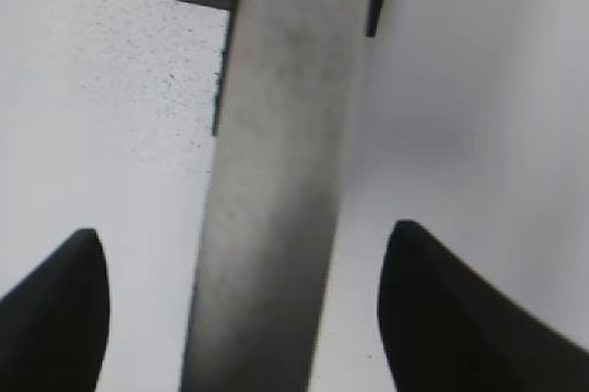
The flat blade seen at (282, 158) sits 2 inches from the gripper's fingertips.
